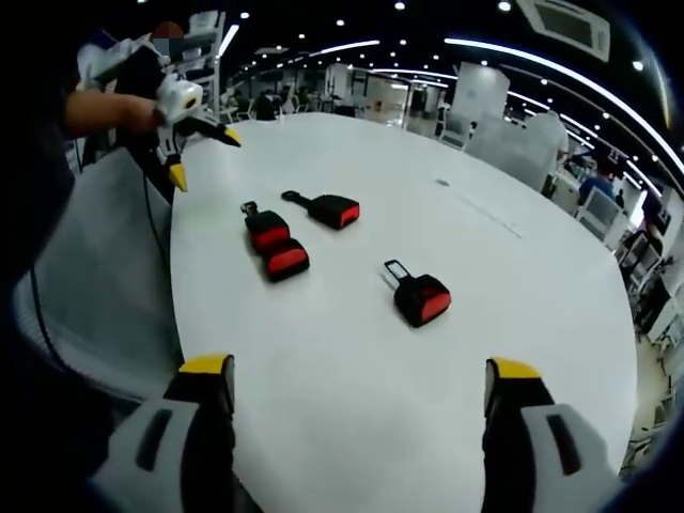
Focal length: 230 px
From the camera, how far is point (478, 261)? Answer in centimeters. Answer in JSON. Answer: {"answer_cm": 30.7}
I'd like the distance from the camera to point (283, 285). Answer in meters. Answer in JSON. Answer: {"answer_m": 0.245}
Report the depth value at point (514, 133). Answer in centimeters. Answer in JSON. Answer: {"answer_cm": 75.3}
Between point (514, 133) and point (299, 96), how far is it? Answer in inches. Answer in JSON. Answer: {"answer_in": 180.2}
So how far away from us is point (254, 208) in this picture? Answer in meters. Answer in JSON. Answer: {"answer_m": 0.355}
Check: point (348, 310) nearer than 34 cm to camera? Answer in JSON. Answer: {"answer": true}
